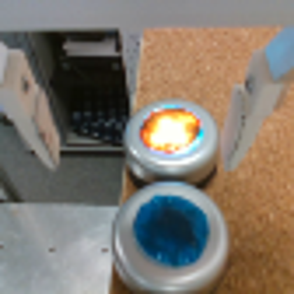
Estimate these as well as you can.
dist the matching blue-topped button located at column 173, row 232 to the red led light located at column 176, row 134?
76 millimeters.
How wide is the matching blue-topped button located at column 173, row 232 from the gripper's point of view?
41 millimeters.
Out of the matching blue-topped button located at column 173, row 232 and the red led light located at column 176, row 134, which one is the farther away?
The red led light.
